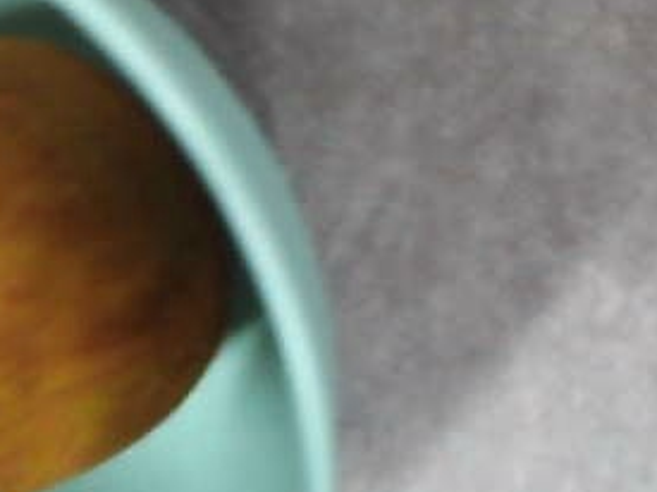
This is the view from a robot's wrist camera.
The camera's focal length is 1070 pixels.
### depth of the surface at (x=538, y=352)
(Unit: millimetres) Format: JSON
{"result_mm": 155}

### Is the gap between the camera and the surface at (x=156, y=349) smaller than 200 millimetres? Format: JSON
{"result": true}

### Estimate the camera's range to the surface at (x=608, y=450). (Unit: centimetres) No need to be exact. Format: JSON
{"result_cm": 16}

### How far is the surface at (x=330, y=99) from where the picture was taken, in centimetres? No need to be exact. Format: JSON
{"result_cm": 15}

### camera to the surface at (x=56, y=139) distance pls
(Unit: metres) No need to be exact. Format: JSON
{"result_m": 0.13}

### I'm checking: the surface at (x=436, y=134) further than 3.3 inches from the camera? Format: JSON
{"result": true}

